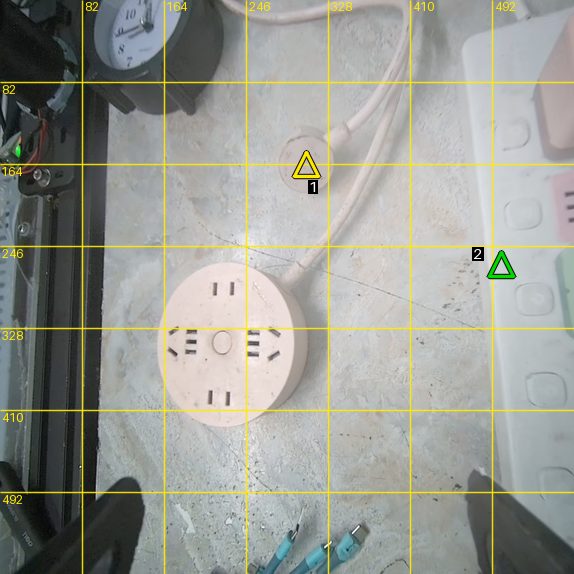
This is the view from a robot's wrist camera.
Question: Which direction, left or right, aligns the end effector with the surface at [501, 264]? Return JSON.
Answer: {"answer": "right"}

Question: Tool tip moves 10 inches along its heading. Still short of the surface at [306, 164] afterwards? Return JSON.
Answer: {"answer": false}

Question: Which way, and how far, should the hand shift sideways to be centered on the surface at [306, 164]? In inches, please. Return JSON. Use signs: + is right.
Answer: {"right_in": 0.2}

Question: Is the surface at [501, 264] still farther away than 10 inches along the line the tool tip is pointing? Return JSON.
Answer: {"answer": false}

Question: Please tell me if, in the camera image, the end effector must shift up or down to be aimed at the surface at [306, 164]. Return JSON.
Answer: {"answer": "up"}

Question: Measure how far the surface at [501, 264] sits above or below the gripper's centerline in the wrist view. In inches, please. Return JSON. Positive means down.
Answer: {"down_in": -0.9}

